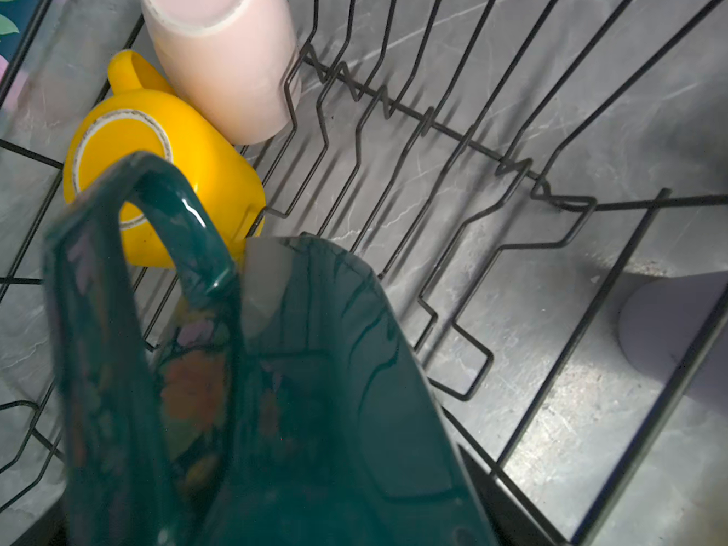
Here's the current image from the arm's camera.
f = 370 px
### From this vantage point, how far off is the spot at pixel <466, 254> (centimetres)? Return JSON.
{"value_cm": 27.2}

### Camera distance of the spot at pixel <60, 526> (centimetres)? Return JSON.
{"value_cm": 5.9}

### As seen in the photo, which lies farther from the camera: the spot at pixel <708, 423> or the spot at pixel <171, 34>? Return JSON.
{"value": "spot at pixel <708, 423>"}

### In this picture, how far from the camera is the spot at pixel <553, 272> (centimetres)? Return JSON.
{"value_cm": 27.5}

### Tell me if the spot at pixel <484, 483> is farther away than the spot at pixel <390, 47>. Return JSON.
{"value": false}

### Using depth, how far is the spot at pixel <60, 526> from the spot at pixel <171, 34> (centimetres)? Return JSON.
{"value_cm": 16.5}

